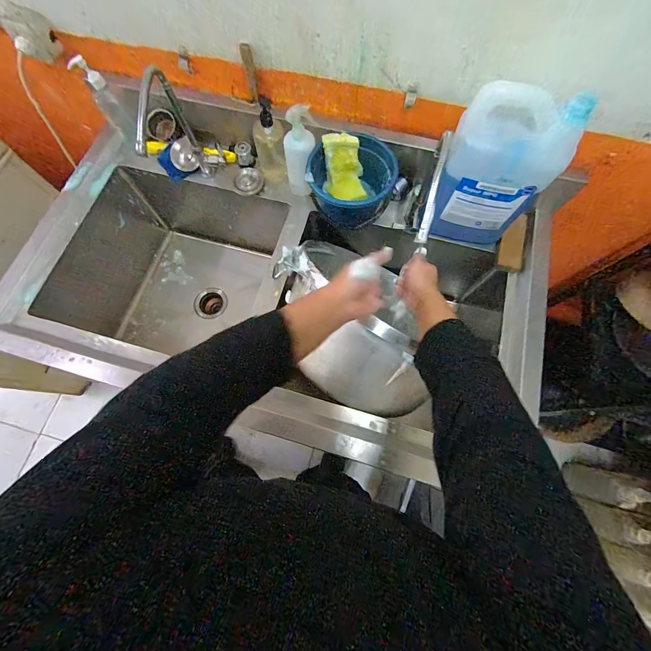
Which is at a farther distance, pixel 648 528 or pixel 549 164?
pixel 648 528

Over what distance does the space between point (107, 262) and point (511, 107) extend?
1.040 meters

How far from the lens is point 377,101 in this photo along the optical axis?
28.11 inches

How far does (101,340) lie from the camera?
67.9 cm

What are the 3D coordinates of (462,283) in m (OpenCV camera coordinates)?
(0.457, -0.139, 1.032)

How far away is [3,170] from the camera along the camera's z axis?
0.908m

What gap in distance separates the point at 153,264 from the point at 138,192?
23.5 cm

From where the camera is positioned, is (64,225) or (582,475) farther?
(582,475)

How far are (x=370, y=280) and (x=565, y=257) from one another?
92.9cm

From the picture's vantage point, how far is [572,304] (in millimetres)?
1003

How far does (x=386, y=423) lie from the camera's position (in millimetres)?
639

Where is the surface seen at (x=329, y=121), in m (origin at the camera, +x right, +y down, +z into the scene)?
(0.011, -0.488, 0.740)

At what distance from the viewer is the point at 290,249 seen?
716 millimetres

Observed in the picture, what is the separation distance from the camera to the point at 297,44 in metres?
0.634

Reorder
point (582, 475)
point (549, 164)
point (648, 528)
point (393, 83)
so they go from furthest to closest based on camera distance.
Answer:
point (582, 475) > point (648, 528) > point (393, 83) > point (549, 164)

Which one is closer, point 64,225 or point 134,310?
point 64,225

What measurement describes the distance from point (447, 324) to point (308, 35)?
0.649m

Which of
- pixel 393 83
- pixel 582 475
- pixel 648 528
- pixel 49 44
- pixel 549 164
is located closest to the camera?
pixel 549 164

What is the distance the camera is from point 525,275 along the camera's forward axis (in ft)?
2.313

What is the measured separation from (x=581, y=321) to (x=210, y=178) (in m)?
1.203

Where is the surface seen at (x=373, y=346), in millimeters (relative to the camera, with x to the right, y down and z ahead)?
(89, 40, 568)

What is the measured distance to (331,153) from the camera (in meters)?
0.677

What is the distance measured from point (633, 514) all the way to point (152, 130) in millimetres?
1894
